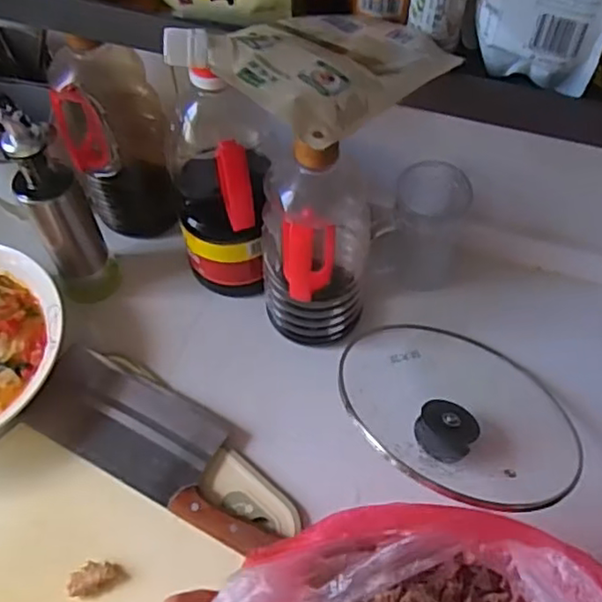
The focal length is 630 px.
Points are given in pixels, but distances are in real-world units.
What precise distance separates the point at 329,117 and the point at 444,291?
0.392 metres

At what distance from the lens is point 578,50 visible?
0.400 metres

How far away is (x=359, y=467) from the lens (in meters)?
0.599

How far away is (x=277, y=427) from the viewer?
2.023ft

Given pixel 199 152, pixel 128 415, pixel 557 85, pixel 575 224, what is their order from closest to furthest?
pixel 557 85
pixel 199 152
pixel 128 415
pixel 575 224

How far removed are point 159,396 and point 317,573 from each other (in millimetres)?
238

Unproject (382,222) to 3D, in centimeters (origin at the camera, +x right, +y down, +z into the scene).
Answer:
(8.2, -8.0, 63.8)

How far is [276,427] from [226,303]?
0.143 m

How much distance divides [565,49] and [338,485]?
0.406m

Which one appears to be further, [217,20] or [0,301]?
[0,301]

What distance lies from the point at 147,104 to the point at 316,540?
1.454ft

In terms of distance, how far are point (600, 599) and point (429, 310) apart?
33.4 cm

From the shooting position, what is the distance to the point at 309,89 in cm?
33.9

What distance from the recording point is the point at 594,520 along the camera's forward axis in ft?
1.848

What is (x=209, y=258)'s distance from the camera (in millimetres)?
636

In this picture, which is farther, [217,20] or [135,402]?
[135,402]

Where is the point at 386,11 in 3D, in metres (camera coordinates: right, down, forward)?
(0.062, -0.209, 0.449)

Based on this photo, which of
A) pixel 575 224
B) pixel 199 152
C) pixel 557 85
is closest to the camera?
pixel 557 85

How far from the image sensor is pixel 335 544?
0.477 metres

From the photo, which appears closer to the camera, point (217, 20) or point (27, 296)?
point (217, 20)

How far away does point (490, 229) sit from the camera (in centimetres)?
68.4

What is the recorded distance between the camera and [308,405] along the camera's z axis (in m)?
0.631

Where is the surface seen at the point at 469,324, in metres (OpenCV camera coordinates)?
(0.183, 0.026, 0.681)
